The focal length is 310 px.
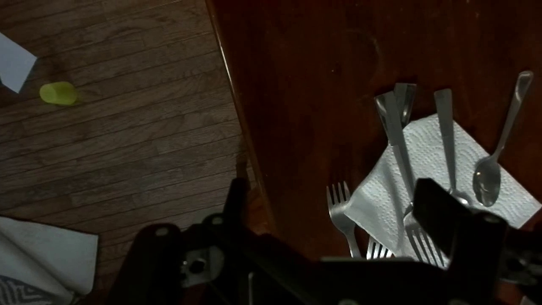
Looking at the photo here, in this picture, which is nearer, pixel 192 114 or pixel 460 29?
pixel 460 29

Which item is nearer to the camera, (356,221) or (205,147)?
(356,221)

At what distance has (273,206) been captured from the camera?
323 millimetres

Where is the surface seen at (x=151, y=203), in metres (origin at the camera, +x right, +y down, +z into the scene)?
(-0.457, 0.185, 1.178)

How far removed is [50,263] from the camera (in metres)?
1.221

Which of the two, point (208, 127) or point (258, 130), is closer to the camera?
point (258, 130)

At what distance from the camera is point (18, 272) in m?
1.180

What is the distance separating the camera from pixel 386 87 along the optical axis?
0.969 feet

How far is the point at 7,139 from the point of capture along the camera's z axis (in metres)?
1.113

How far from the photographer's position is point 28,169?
1141 millimetres

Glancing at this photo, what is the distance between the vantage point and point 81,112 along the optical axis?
3.587 feet

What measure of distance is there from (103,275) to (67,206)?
0.310 meters

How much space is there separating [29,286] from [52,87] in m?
0.770

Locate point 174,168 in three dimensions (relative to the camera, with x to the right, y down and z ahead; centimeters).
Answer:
(-36.0, 5.1, 114.3)

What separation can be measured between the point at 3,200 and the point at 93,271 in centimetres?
42.5

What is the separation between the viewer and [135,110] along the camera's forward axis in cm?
109.0

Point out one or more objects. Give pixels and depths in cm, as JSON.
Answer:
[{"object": "white serviette", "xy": [430, 146], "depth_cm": 30.2}, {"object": "dark reddish-brown table", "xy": [305, 84], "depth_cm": 29.6}, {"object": "spoon", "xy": [487, 180], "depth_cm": 30.4}, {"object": "fork", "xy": [341, 210], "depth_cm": 30.7}]

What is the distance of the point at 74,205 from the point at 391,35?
1.273 metres
